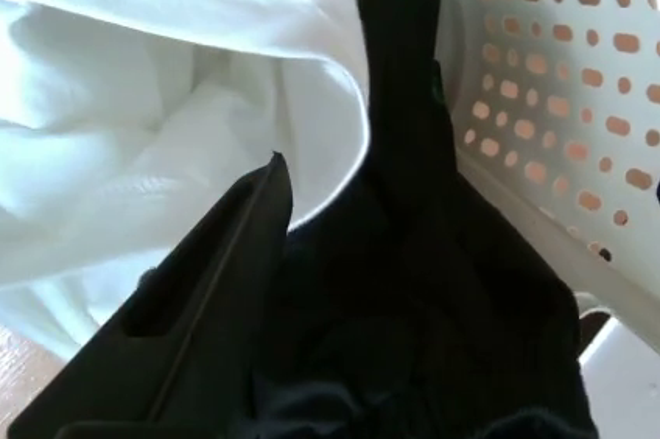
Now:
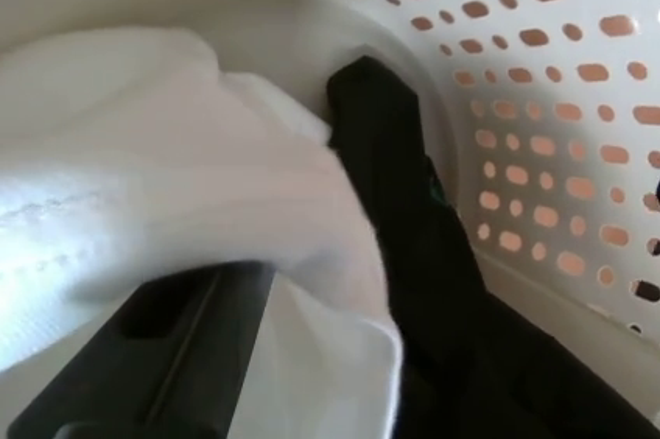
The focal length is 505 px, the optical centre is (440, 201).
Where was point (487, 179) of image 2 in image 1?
[484, 90]
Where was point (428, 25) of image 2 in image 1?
out of view
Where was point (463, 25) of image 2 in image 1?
out of view
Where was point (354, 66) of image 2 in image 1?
out of view
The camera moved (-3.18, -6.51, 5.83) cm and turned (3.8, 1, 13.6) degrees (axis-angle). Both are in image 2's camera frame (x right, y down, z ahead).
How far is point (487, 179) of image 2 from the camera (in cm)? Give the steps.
In image 1: (484, 90)
Lens distortion: small
Without the rotation = (484, 90) rotated by (-3.8, -1, -13.6) degrees = (452, 118)
Disparity in y = 118 - 179 = -61 px
Pixels from centre = 118 - 201 = -83 px
Depth = (focal length · move down - pixels from centre · move ahead) / disparity = (505 · (-6.51) - (-83) · 5.83) / (-61) = (-3287.55 - (-483.89)) / (-61) = -2803.66 / (-61) = 46.0 cm
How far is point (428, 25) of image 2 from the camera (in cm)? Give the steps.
In image 1: out of view, so can't triangulate
Depth ≈ 39.0 cm
